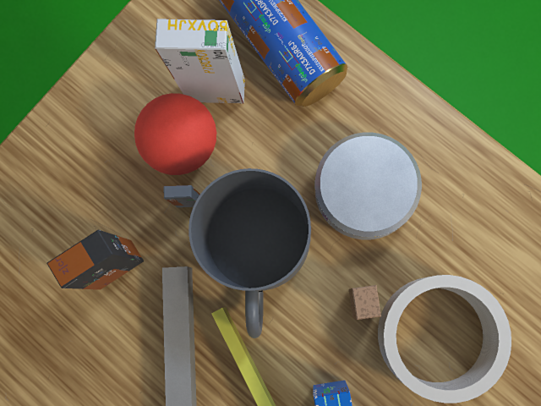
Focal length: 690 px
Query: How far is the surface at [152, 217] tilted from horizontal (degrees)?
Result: 0°
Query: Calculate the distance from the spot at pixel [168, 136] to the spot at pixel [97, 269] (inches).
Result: 4.5 inches
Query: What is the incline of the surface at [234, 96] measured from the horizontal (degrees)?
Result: 90°
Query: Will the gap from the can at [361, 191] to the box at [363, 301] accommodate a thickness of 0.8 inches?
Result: yes
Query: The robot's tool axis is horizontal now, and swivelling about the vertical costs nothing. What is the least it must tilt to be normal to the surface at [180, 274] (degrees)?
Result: 90°
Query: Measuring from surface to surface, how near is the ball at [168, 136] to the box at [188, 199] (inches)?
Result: 0.5 inches
